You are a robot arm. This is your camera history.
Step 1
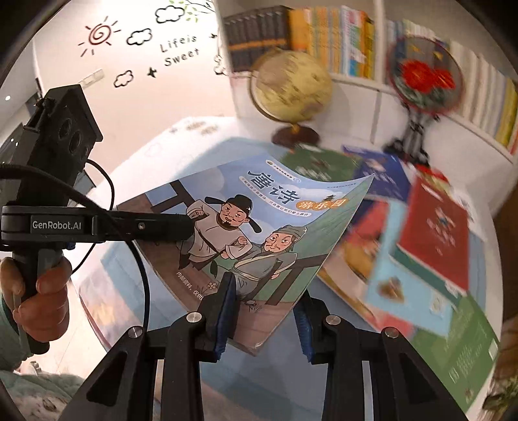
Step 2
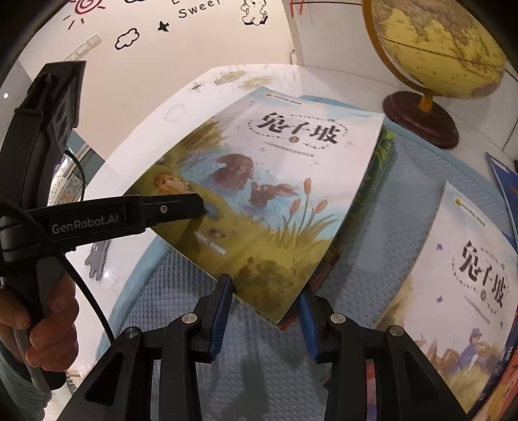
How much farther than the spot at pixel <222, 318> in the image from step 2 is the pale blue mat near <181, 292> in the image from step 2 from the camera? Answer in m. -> 0.090 metres
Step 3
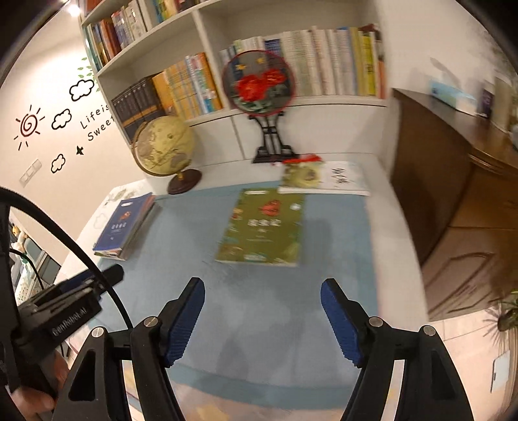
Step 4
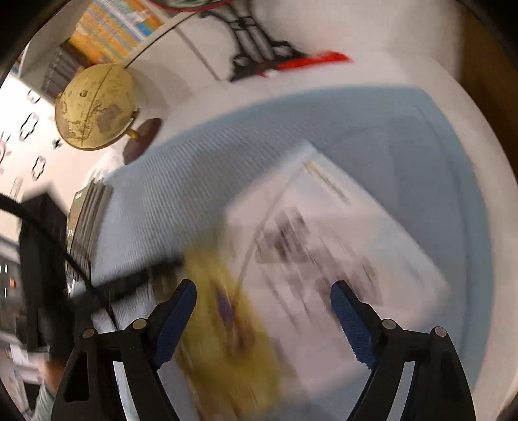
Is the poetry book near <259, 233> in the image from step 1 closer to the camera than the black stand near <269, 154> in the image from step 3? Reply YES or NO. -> YES
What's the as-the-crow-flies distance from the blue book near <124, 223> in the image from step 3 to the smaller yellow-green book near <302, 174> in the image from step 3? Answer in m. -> 0.536 metres
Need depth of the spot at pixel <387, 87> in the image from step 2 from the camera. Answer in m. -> 0.226 metres
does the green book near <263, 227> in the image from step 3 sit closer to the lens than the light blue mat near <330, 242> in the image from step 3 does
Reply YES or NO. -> NO
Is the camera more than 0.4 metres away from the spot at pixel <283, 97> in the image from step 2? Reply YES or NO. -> NO
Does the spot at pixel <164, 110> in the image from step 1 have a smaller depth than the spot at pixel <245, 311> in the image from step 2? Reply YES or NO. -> NO
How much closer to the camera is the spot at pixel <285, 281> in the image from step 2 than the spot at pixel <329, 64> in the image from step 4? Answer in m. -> 0.119 metres
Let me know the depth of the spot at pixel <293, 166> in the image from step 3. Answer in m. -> 0.558 metres
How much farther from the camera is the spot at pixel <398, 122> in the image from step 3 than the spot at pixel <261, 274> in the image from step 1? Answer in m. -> 0.300 metres
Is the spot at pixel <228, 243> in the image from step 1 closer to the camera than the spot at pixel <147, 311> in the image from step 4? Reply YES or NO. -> YES
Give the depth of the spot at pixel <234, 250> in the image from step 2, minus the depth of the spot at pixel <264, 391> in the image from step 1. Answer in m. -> -0.064 metres
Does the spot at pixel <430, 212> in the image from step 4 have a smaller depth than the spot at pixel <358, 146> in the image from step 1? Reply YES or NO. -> YES
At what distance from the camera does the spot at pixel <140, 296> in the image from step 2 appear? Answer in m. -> 0.177 metres
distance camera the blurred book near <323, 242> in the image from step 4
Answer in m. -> 0.143 metres
